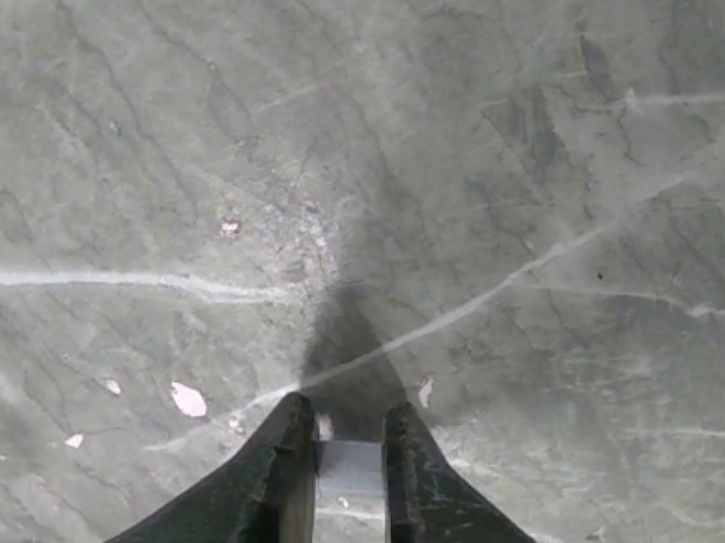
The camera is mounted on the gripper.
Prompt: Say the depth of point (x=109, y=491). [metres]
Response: Maybe 0.171 m.

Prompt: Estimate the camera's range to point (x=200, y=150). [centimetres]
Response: 13.6 cm.

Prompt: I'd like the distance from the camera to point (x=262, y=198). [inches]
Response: The camera is 5.4 in from point (x=262, y=198).

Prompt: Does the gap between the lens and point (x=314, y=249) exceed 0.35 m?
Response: Nope

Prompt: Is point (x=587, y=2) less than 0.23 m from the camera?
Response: Yep

